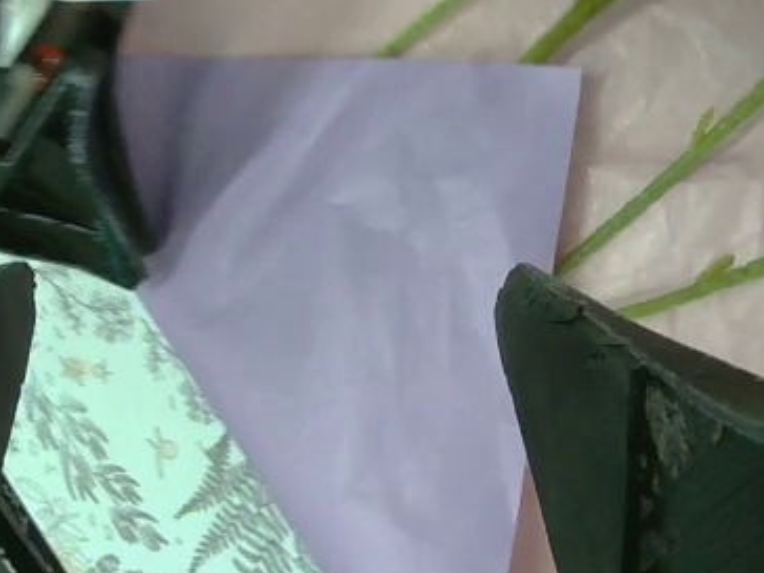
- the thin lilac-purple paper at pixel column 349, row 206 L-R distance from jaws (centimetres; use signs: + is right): 3
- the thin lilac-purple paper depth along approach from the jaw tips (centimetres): 13
